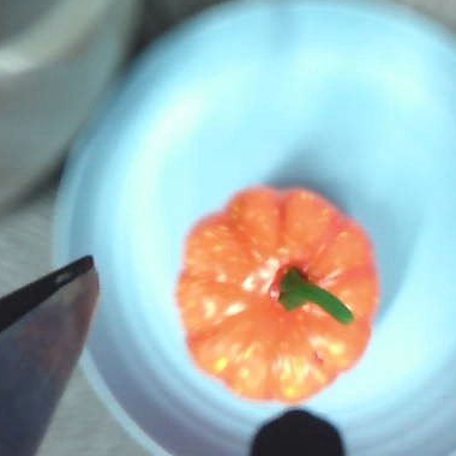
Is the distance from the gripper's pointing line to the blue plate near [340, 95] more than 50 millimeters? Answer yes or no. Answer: no
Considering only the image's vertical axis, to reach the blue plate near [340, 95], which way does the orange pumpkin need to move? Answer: up
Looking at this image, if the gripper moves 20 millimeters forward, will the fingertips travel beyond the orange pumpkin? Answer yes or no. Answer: no
